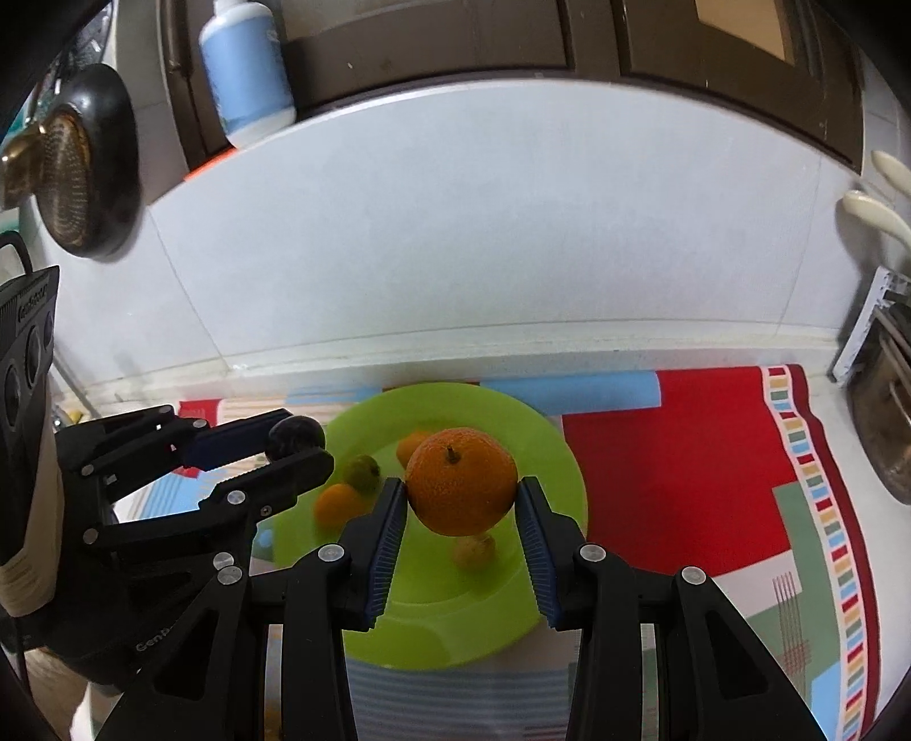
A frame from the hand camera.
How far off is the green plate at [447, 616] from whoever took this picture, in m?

0.174 meters.

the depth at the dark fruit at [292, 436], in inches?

5.6 inches.

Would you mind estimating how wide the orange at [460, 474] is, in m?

0.037 meters.

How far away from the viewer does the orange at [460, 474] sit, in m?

0.109 meters.

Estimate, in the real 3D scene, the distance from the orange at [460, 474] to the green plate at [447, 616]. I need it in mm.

123 millimeters.

